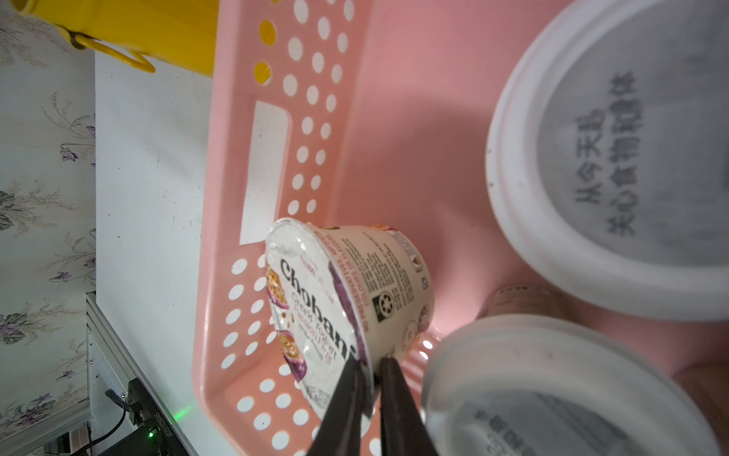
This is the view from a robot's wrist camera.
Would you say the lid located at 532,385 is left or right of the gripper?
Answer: Right!
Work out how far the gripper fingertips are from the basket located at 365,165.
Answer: 11.3 centimetres away.
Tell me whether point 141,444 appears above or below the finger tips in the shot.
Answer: Point 141,444 appears below the finger tips in the shot.
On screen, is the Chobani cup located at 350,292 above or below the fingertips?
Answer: The Chobani cup located at 350,292 appears above the fingertips in the picture.
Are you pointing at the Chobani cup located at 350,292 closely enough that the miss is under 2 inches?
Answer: yes
